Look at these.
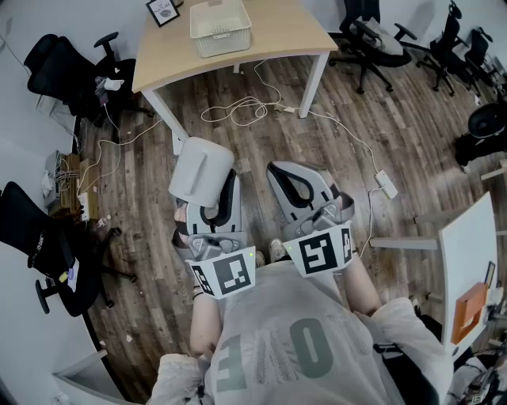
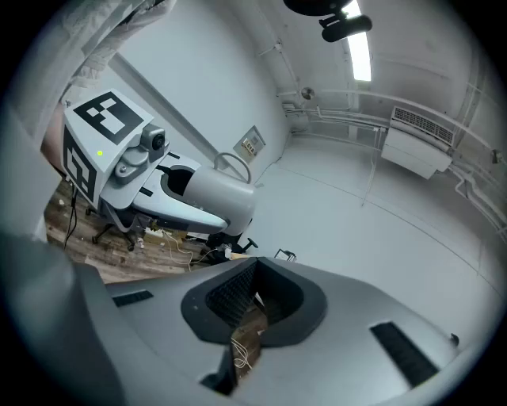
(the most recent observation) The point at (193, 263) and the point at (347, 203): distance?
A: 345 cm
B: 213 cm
B
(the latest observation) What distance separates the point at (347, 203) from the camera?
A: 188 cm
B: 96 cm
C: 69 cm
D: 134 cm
D
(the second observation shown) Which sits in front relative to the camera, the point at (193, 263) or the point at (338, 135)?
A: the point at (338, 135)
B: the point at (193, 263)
B
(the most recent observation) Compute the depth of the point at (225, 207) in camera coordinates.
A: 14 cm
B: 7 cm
A
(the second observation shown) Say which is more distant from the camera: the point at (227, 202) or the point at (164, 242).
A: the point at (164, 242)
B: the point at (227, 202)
A
